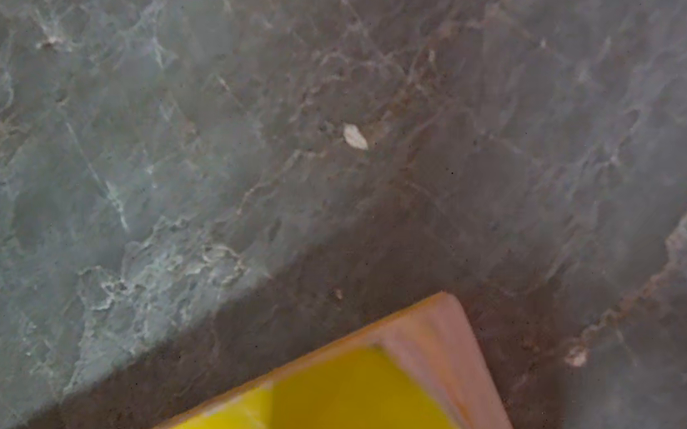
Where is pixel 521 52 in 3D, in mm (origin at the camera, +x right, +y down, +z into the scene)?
(36, -31, 110)

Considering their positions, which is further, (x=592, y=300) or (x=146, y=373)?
(x=146, y=373)

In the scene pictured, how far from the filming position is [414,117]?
12.1 centimetres

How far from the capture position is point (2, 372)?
0.17m

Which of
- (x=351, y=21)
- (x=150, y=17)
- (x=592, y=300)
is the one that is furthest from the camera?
(x=150, y=17)

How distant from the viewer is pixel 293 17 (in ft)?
0.43

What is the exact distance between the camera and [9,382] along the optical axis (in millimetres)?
173

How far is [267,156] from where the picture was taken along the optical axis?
0.449 ft

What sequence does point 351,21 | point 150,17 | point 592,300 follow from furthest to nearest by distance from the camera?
point 150,17 > point 351,21 > point 592,300

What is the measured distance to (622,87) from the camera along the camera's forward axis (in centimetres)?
10.2

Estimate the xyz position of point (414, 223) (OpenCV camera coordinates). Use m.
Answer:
(0.016, 0.002, 0.121)

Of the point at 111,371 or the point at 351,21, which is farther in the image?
the point at 111,371

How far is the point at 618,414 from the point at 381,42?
0.09 m

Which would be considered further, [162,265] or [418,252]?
[162,265]

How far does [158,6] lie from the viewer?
0.15 m

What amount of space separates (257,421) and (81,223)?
0.254ft

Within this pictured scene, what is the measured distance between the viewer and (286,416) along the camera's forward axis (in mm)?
105

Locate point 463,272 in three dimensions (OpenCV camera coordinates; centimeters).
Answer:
(2.6, 1.2, 11.7)

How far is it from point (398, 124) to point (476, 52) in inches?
0.85

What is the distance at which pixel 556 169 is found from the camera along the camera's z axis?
0.353 ft

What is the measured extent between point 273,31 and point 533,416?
9.6cm

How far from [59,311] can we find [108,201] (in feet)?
0.10
